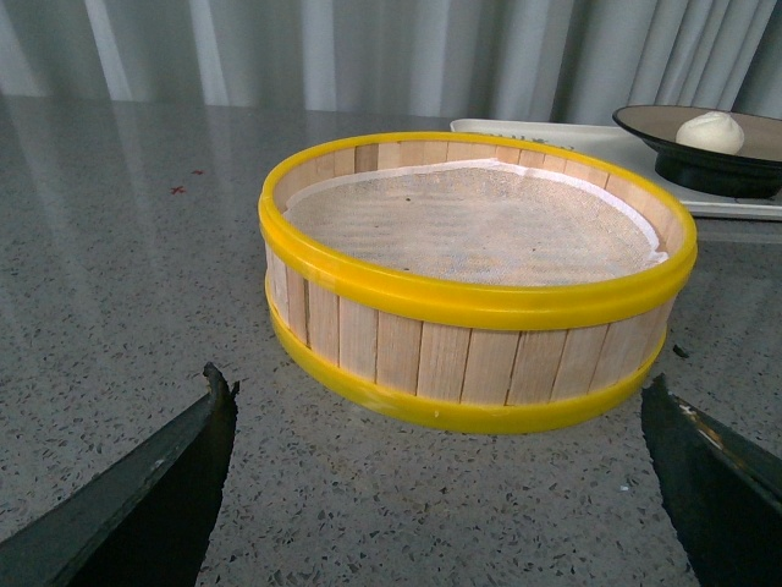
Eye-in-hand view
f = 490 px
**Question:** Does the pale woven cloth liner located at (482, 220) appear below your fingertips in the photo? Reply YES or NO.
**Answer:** NO.

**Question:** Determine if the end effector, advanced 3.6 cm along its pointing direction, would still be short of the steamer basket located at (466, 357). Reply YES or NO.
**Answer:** YES.

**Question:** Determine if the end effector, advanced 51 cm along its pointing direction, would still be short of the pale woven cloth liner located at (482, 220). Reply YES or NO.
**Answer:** NO.

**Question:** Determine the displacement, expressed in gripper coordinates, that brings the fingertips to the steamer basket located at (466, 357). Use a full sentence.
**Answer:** Measured from the fingertips in the end effector's frame, the steamer basket located at (466, 357) lies 19 mm to the right, 39 mm down and 68 mm forward.

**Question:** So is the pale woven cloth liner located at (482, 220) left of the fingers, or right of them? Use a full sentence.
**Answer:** Measured against the claw, the pale woven cloth liner located at (482, 220) lies right.

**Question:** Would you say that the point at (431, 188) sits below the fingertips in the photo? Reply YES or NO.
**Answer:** NO.

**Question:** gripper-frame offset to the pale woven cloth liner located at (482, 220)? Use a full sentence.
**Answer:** In the end effector's own frame, reaching the pale woven cloth liner located at (482, 220) takes a move of 51 mm to the right, 44 mm down and 222 mm forward.

